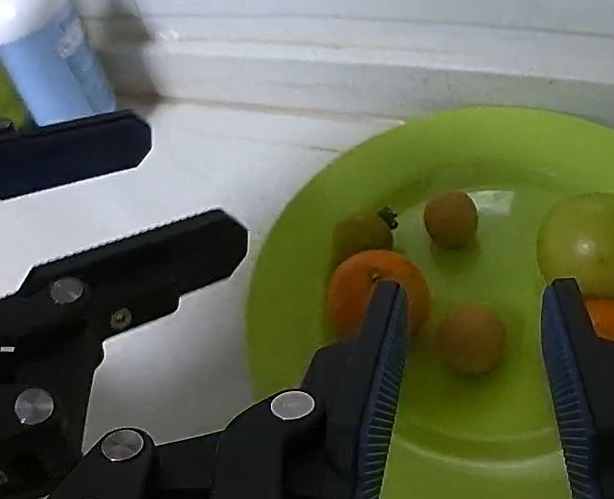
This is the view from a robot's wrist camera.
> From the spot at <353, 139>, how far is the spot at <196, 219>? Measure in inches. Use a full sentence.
The distance separating the spot at <353, 139> and the spot at <196, 219> is roughly 8.7 inches.
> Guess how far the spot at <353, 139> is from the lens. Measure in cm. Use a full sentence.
The camera is separated from the spot at <353, 139> by 33.8 centimeters.
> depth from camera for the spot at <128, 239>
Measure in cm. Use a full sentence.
The spot at <128, 239> appears at a camera distance of 12.3 centimeters.
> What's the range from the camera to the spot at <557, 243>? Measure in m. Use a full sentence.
Looking through the camera, the spot at <557, 243> is about 0.214 meters away.
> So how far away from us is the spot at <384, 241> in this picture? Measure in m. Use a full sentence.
Looking through the camera, the spot at <384, 241> is about 0.258 meters away.
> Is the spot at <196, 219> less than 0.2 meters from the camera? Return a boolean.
true
